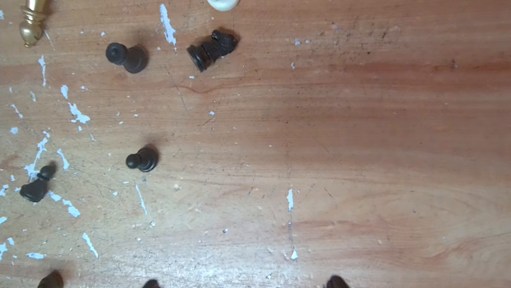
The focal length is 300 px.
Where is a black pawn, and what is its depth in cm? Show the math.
Location: (144, 160)
Edge pixels: (129, 168), (157, 153)
Apparent size = sqrt((157 - 129)^2 + (168 - 153)^2) = 32 px
Physical size: about 2.2 cm
Distance = focal length * physical size / apparent size = 300 * 2.2 / 32 = 20.6 cm
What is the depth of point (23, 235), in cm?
22.6
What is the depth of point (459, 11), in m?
0.180
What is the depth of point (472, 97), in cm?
17.9
